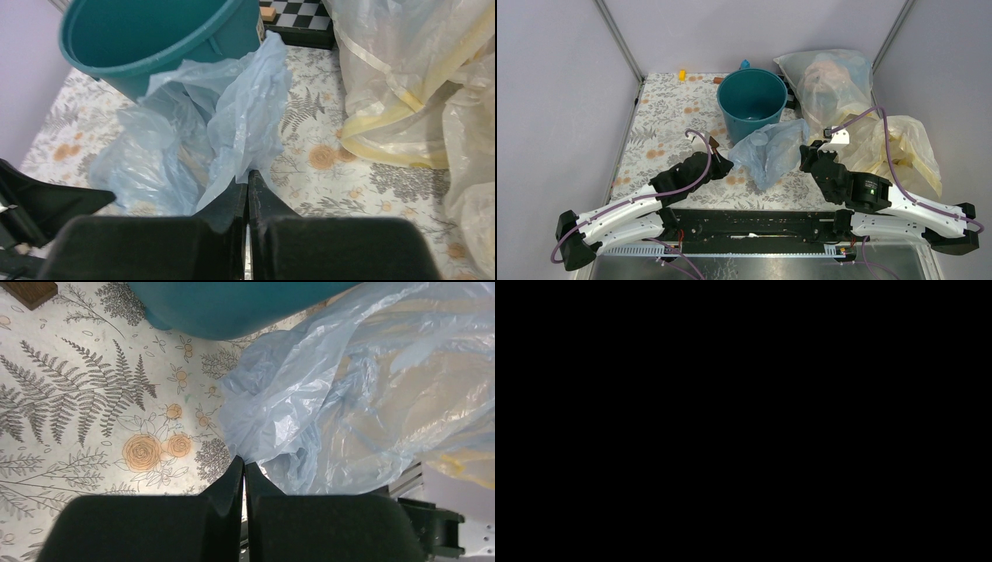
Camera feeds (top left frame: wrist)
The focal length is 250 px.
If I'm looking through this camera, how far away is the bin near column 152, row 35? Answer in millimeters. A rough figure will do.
Around 411 millimetres

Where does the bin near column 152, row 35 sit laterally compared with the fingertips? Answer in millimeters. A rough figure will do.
160 millimetres left

